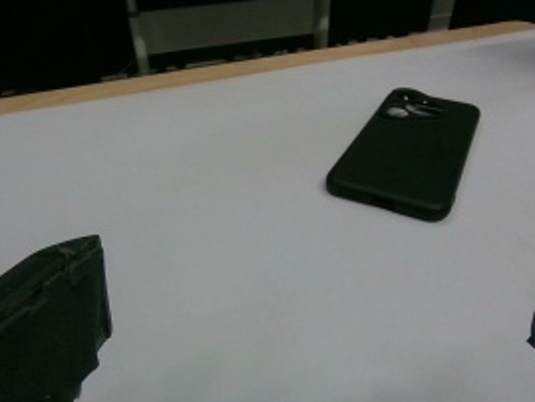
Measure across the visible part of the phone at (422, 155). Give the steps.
True size ≈ 7.4 cm
Edges: (356, 137), (462, 166)
Apparent size = √((462 - 356)² + (166 - 137)²) = 110 px
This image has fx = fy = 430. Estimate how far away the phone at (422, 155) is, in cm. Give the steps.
Depth = focal length × true size / apparent size = 430 × 7.4 / 110 = 28.9 cm
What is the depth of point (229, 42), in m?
1.723
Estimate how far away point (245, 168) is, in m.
0.298
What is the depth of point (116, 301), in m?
0.206
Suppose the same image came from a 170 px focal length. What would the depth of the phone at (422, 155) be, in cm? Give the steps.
Depth = focal length × true size / apparent size = 170 × 7.4 / 110 = 11.4 cm
